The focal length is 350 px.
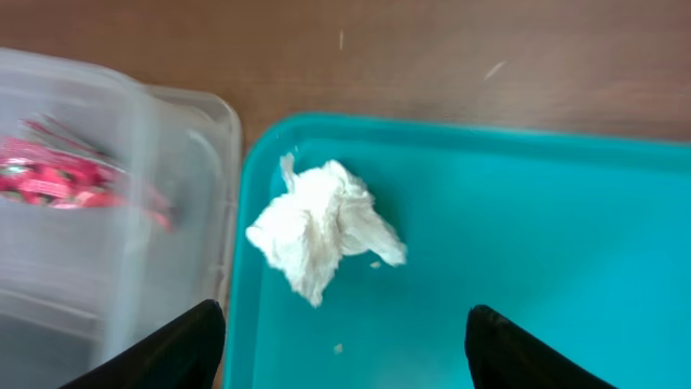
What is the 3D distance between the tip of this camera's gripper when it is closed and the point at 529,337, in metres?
0.045

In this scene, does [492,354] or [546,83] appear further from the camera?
[546,83]

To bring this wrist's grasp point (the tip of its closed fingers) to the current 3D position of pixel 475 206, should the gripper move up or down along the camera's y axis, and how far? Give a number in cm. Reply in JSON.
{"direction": "up", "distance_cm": 2.7}

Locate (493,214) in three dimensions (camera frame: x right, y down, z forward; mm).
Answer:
(86, 11, 204)

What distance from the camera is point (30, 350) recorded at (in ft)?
0.952

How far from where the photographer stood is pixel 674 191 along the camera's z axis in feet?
0.600

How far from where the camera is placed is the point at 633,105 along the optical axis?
0.614 feet

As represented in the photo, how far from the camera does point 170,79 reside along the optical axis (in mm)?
250

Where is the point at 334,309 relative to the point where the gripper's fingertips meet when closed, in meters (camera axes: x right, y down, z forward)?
(-0.007, 0.041, 0.134)

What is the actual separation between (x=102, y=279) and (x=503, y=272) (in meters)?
0.290

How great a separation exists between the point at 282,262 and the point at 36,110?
236mm

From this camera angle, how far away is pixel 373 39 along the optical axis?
0.216 m

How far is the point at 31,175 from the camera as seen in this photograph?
0.245 meters

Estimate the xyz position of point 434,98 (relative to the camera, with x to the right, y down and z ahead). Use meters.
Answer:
(0.053, -0.058, 0.210)

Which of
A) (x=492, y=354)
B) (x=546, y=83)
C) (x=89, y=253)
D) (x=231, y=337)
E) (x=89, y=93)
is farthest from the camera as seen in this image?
(x=89, y=253)

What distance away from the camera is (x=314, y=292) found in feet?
0.722

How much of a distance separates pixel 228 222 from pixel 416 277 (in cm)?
13.1

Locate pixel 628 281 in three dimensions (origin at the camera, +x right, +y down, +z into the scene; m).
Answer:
(0.155, 0.047, 0.190)

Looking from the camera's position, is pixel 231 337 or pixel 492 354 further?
pixel 231 337

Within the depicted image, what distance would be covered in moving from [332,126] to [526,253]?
0.135 metres

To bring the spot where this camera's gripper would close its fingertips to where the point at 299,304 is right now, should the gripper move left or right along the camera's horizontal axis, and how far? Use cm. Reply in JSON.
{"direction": "left", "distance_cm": 3.1}

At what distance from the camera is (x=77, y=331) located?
0.913 ft

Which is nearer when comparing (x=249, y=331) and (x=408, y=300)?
(x=408, y=300)

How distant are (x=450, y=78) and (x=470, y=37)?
0.025 metres

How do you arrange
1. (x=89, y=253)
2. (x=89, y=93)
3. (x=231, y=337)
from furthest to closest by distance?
(x=89, y=253) > (x=231, y=337) > (x=89, y=93)

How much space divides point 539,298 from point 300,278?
141 mm

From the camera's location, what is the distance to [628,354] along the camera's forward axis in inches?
7.58
